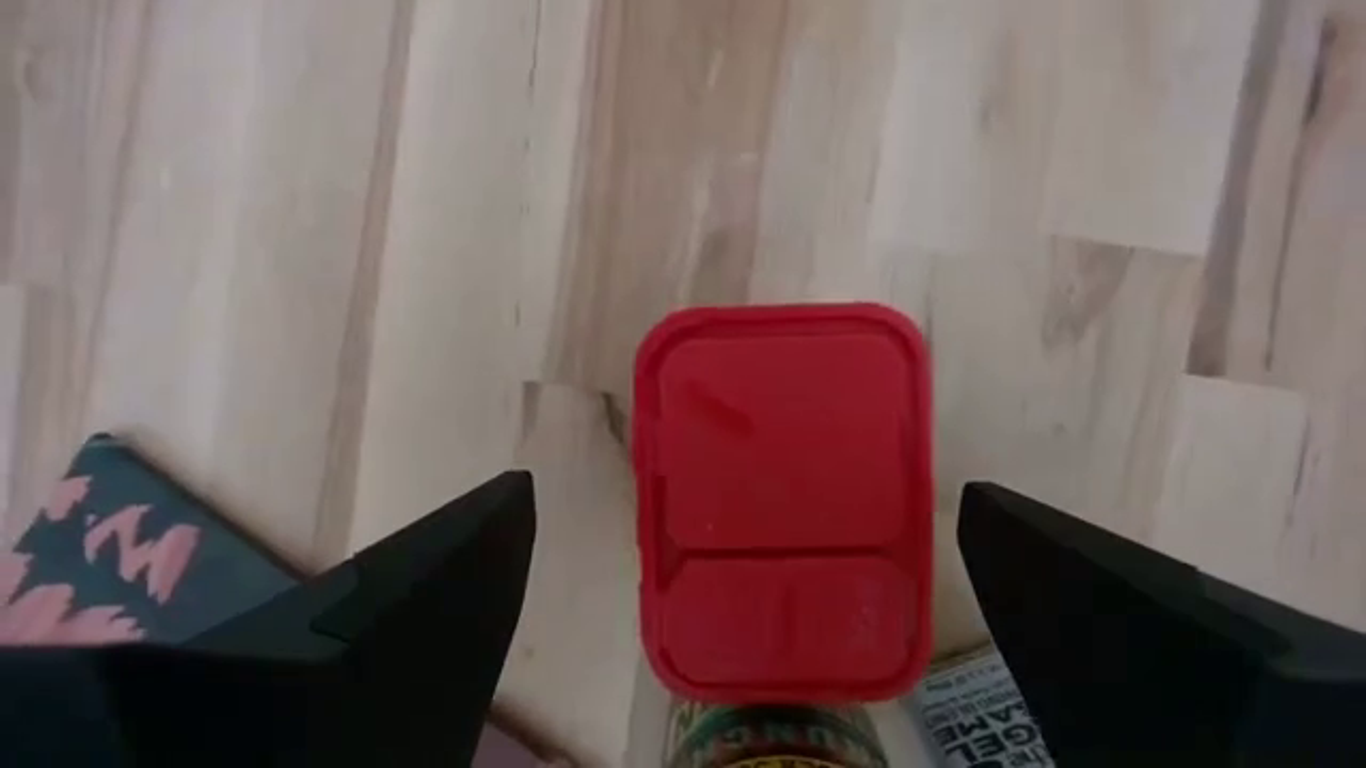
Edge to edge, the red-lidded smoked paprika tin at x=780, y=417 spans 0.047 m.
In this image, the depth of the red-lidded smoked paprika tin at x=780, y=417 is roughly 0.109 m.
